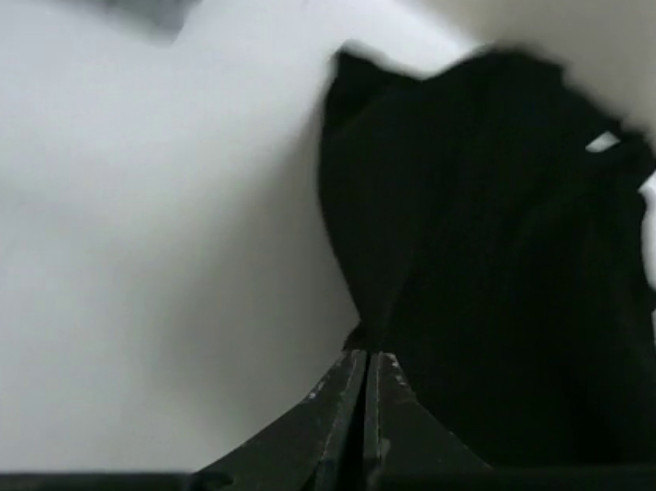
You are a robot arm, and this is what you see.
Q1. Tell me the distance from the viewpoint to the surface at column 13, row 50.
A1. 380 mm.

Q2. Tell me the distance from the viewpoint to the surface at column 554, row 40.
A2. 586 mm.

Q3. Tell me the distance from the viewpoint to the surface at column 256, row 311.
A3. 376 mm.

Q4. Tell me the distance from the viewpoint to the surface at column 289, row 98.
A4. 458 mm.

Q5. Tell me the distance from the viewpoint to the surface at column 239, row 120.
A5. 429 mm.

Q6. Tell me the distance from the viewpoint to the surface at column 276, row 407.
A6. 356 mm.

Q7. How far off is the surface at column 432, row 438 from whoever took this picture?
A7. 87 mm.

